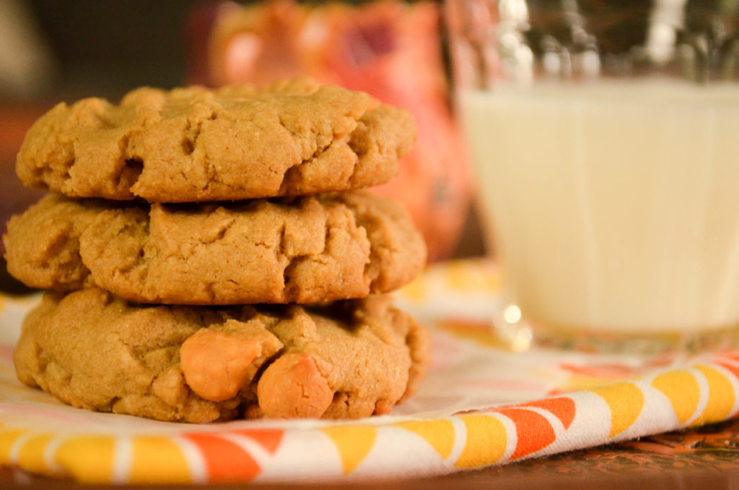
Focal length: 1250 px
Measure longest side of the cookie located at (220, 247). (in m) Round it.
Answer:
0.07 m
I'm curious how long the bottom cookie located at (221, 357) is. (in m) Round it.
Answer:
0.07 m
Length of the top cookie located at (216, 144), in m? Round it.
Answer:
0.06 m
